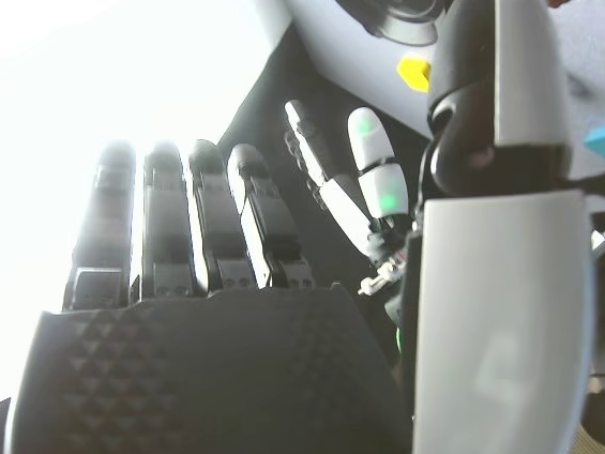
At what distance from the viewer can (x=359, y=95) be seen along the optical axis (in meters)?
0.750

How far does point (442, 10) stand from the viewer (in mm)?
314

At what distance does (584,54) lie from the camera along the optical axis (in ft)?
0.873

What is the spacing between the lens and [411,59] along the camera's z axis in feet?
1.470

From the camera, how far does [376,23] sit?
38.8cm
